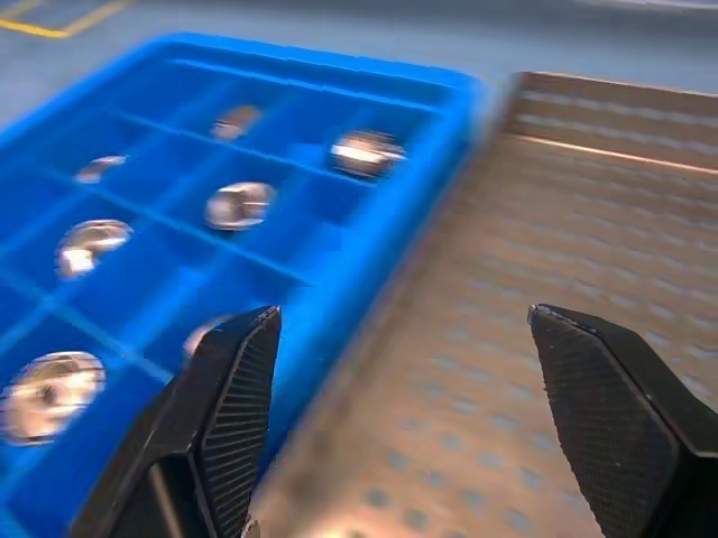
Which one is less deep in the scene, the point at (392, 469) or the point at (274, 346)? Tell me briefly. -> The point at (274, 346) is closer to the camera.
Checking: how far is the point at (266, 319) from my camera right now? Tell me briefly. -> Around 9.1 cm.
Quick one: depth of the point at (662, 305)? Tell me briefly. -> 19.9 cm.
